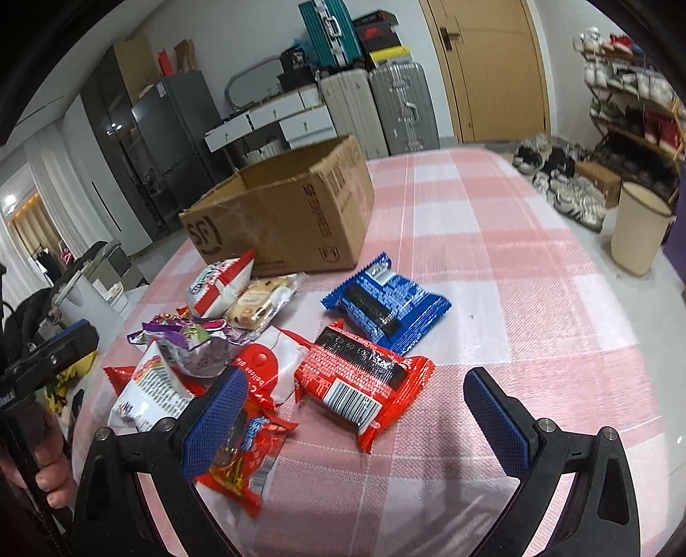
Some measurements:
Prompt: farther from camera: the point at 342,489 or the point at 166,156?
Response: The point at 166,156

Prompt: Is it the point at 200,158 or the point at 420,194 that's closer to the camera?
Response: The point at 420,194

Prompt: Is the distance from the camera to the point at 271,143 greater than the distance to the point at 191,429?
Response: Yep

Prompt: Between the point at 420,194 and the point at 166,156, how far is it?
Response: ~272.7cm

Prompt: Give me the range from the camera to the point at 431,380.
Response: ~17.6cm

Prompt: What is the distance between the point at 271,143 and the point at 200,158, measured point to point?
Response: ~71.8cm

